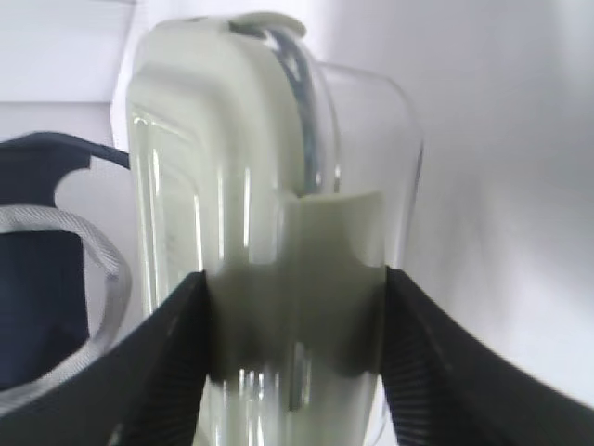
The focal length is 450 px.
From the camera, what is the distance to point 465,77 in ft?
0.50

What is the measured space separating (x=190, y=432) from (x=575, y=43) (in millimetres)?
134

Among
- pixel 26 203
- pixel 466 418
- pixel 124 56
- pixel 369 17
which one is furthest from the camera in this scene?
pixel 124 56

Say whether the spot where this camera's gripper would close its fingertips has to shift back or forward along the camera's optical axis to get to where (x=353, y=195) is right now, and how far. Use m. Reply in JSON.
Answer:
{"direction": "back", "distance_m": 0.026}

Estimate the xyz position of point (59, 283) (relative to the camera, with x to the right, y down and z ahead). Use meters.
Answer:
(-0.154, 0.050, 0.296)

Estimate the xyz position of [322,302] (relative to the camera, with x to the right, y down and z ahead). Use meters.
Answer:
(0.005, 0.021, 0.100)

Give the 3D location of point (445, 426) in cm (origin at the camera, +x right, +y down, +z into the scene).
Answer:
(2.3, 3.4, 7.1)

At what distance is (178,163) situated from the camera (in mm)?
128

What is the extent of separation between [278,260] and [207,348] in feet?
0.10

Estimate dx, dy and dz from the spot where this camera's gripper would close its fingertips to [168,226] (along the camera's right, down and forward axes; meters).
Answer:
(-0.040, -0.019, 0.022)

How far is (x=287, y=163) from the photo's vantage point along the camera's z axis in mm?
93

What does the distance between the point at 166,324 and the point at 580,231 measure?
0.364ft

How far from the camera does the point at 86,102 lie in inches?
30.90

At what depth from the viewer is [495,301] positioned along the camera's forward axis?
15.4 cm

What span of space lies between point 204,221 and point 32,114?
0.76 m

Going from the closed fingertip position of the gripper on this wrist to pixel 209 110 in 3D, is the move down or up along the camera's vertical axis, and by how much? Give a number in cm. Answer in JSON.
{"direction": "up", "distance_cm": 4.8}

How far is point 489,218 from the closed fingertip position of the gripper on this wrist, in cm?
7.5

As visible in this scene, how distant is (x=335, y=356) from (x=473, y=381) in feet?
0.13

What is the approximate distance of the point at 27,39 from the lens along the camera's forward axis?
62.1cm

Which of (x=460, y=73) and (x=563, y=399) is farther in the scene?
(x=460, y=73)

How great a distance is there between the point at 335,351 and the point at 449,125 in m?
0.10

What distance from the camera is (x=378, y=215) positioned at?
0.334 ft

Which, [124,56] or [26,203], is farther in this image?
[124,56]

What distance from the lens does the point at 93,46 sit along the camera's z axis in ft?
2.18

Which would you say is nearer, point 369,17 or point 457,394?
point 457,394

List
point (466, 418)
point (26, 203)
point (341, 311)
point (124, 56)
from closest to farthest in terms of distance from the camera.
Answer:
point (466, 418), point (341, 311), point (26, 203), point (124, 56)

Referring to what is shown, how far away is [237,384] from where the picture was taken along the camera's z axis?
116 mm
